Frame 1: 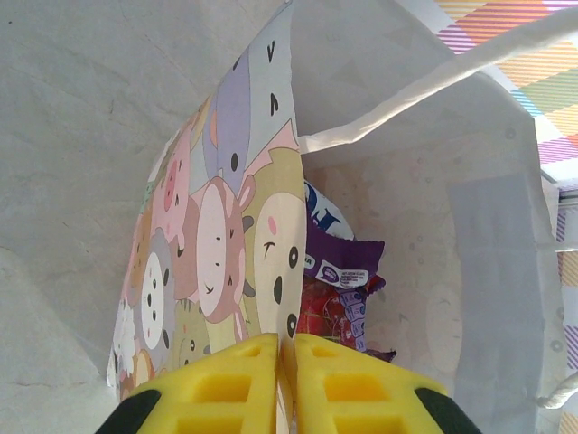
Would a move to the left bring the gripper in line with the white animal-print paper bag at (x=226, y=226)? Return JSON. {"result": true}
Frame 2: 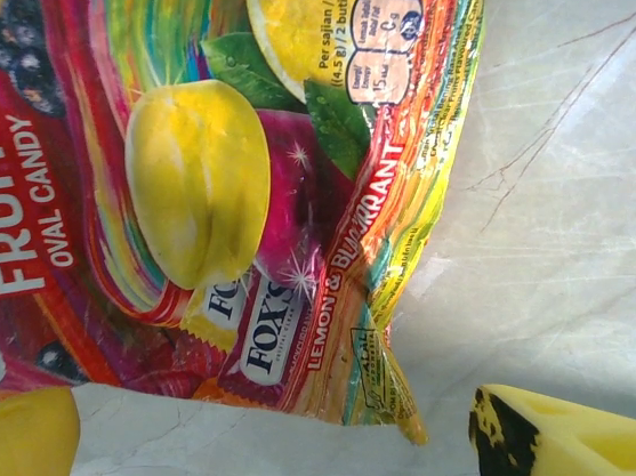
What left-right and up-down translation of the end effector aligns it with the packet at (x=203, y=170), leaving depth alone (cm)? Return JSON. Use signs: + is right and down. {"right_cm": -1.4, "down_cm": -4.5}
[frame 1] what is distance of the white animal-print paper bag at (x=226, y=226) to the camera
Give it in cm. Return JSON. {"result_cm": 12.4}
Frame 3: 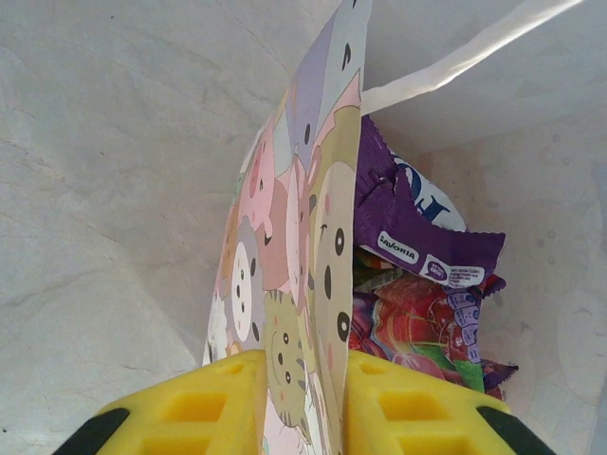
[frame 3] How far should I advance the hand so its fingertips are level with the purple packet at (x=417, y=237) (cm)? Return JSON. {"result_cm": 9.2}
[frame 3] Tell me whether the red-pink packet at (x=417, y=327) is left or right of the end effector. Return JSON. {"result": "right"}
